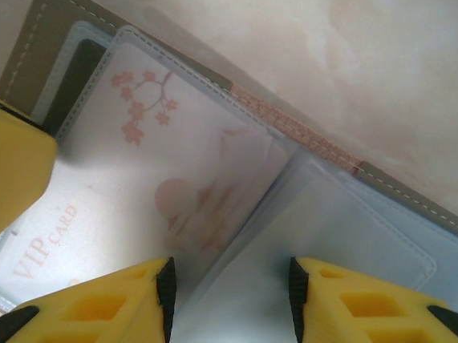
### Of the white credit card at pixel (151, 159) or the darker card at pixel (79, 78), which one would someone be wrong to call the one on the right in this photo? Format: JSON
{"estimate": "the darker card"}

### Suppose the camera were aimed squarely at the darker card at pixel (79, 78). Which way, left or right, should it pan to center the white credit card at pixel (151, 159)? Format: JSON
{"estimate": "right"}

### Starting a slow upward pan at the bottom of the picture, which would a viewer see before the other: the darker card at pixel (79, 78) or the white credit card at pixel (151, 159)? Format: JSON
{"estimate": "the white credit card"}

